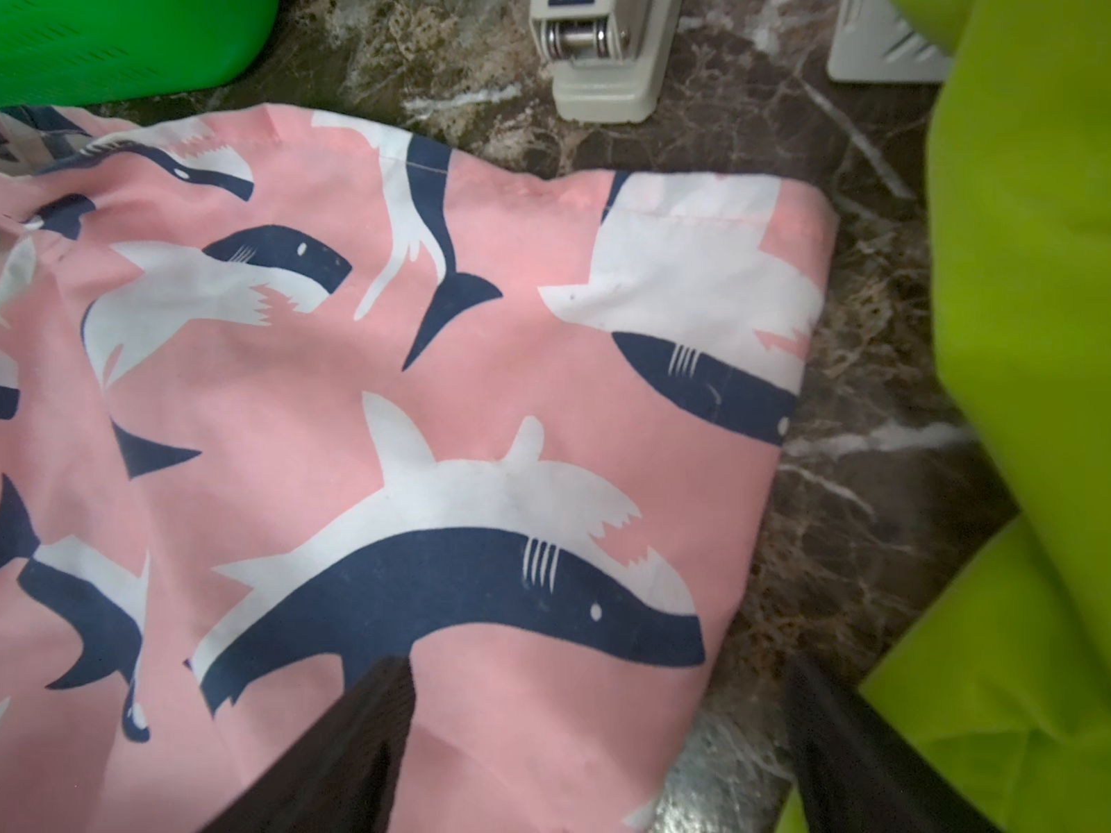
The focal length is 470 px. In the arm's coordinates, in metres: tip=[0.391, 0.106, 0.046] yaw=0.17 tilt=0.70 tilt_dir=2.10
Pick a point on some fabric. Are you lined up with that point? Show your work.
Fabric: at (353, 397)
Where the gripper would land if it went straight down: (615, 659)
Error right in the image ≈ -0.085 m
Error up in the image ≈ 0.065 m
Image right, in the arm's axes = (cos(yaw), sin(yaw)) = (cos(0.17), sin(0.17)) = (0.986, 0.169)
Image up, in the arm's axes = (-sin(yaw), cos(yaw)) = (-0.169, 0.986)
Move = error right × image right + error up × image up = -0.085 × (0.986, 0.169) + 0.065 × (-0.169, 0.986) = (-0.095, 0.050) m
Goal = tip + move = (0.391, 0.106) + (-0.095, 0.050) = (0.296, 0.156) m
Distance to move = √((-0.095)² + 0.050²) = 0.107 m
Lined up (within 0.02 m)? 0.107 ≥ 0.02, so no
